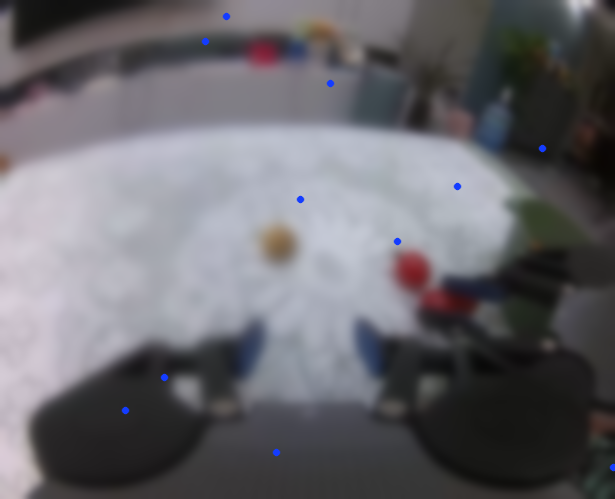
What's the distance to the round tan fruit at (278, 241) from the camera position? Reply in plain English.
It's roughly 224mm from the lens.

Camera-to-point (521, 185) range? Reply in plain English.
Roughly 486mm from the viewpoint.

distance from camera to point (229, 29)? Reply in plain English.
Estimated at 1142mm.

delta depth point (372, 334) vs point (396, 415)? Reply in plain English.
Close to 61mm.

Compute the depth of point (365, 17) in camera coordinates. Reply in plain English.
Its depth is about 1271mm.

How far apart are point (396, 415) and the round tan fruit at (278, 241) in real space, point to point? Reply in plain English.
About 179mm.

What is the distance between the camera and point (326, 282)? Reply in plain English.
Approximately 226mm.

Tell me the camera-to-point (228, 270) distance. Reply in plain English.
About 220mm from the camera.

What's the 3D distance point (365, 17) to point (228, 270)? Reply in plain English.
I get 1853mm.

